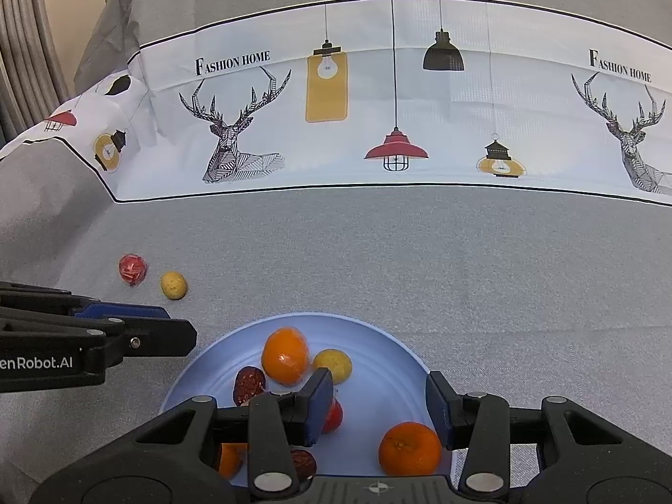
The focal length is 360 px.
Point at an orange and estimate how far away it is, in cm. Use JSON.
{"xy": [285, 352], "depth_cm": 23.9}
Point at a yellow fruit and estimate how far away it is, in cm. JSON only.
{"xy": [173, 282], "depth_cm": 30.4}
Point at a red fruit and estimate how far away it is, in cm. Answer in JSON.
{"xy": [250, 380], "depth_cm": 23.8}
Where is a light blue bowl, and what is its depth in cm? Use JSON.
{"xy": [384, 393], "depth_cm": 24.0}
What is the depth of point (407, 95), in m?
0.445
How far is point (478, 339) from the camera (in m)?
0.272
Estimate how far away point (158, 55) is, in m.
0.416
